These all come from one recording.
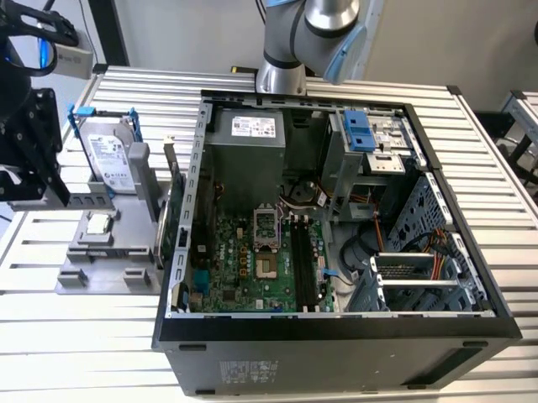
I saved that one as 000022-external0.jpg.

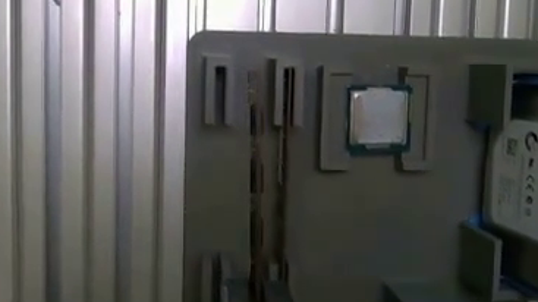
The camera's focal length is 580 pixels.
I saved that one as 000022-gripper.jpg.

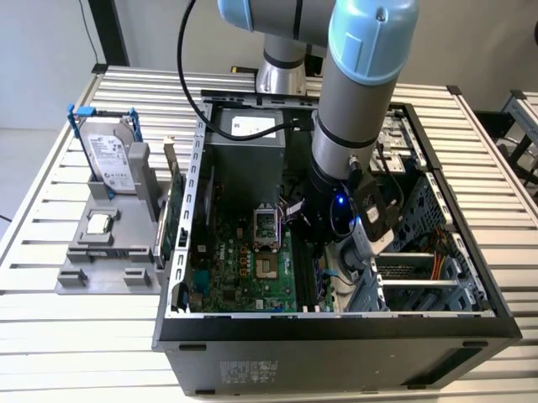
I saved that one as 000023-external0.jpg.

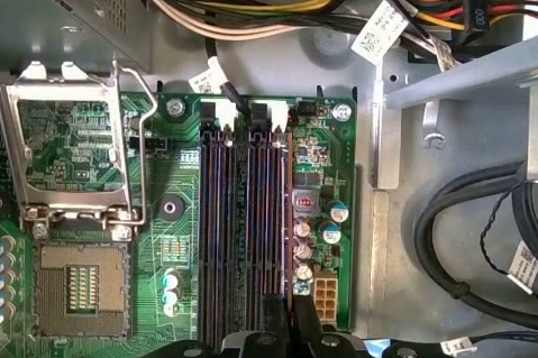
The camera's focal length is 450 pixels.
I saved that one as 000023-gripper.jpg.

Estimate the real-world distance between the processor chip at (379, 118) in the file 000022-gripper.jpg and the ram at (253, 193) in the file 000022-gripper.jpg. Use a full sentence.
Between the processor chip at (379, 118) in the file 000022-gripper.jpg and the ram at (253, 193) in the file 000022-gripper.jpg, the distance is 3.1 in.
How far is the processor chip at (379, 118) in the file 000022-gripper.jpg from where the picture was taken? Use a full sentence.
The processor chip at (379, 118) in the file 000022-gripper.jpg has a depth from the camera of 12.3 in.
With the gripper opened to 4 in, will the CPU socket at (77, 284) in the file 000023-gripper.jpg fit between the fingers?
Yes
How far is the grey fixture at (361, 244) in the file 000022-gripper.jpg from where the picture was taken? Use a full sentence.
The range from the camera to the grey fixture at (361, 244) in the file 000022-gripper.jpg is 12.9 in.
